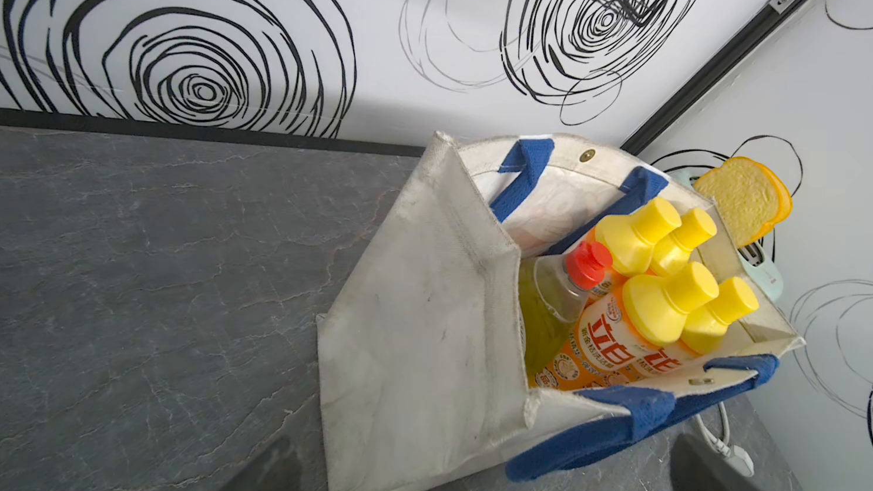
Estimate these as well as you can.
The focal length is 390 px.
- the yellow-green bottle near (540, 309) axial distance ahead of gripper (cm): 19.0
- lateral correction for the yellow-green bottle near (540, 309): right
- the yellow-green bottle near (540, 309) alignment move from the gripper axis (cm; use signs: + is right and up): 4.6, -11.0
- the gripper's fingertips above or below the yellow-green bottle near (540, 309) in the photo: below
